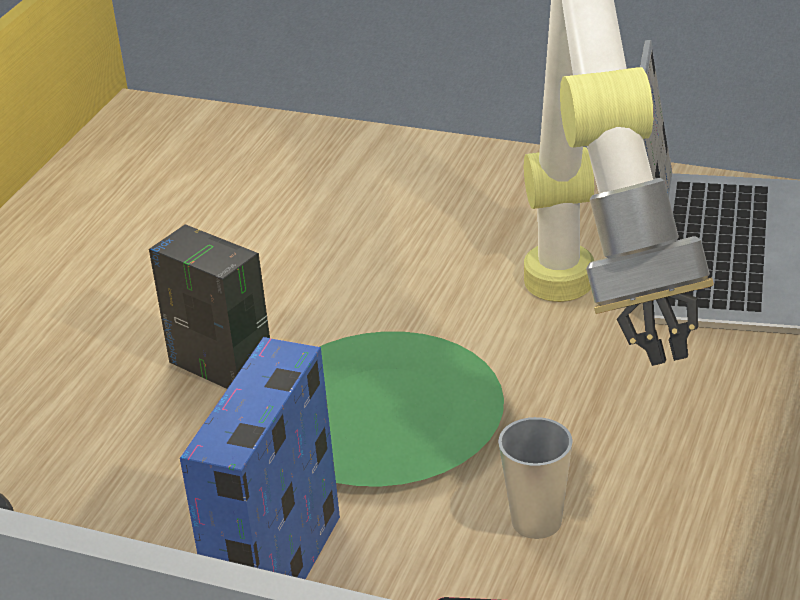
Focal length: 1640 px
### Quick one: depth of the box at pixel (x=209, y=303)?
A: 173 centimeters B: 111 centimeters
A: 173 centimeters

### Quick one: the laptop at pixel (x=732, y=237) nearer the lens than the point at (x=289, y=425)?
A: Yes B: No
B: No

### Is it more than 100 centimeters from the camera to the point at (x=296, y=458)?
A: Yes B: No
A: Yes

### What distance separates the point at (x=371, y=337) from the camera?
A: 183 centimeters B: 84 centimeters C: 398 centimeters
A: 183 centimeters

### In this image, is the cup at pixel (x=536, y=481) over 100 centimeters away from the camera?
A: No B: Yes
B: Yes

### Report the depth value at the plate at pixel (x=406, y=406).
A: 270 centimeters B: 174 centimeters C: 112 centimeters D: 420 centimeters
B: 174 centimeters

### Say whether the point at (x=311, y=546) is located less than 300 centimeters from the camera that shot this.
A: No B: Yes
B: Yes

